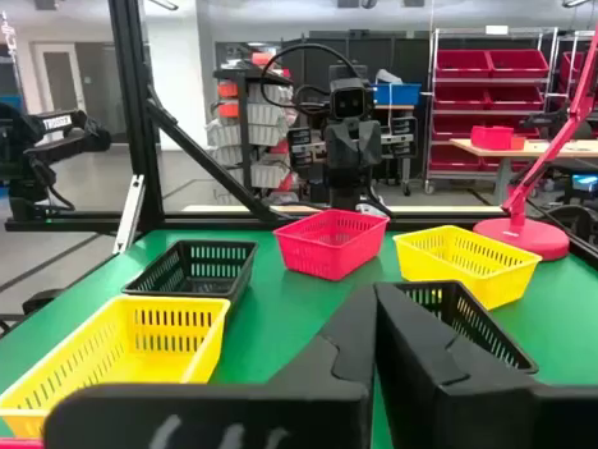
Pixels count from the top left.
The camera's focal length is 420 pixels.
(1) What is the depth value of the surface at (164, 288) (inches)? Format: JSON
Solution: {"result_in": 19.6}
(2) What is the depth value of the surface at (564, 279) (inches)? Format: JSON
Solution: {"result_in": 20.8}
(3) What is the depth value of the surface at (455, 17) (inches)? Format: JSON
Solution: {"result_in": 172.3}
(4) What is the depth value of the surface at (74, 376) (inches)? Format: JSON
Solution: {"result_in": 13.1}
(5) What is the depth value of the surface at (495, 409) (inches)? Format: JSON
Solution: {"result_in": 1.6}
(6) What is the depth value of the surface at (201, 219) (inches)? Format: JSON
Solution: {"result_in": 31.9}
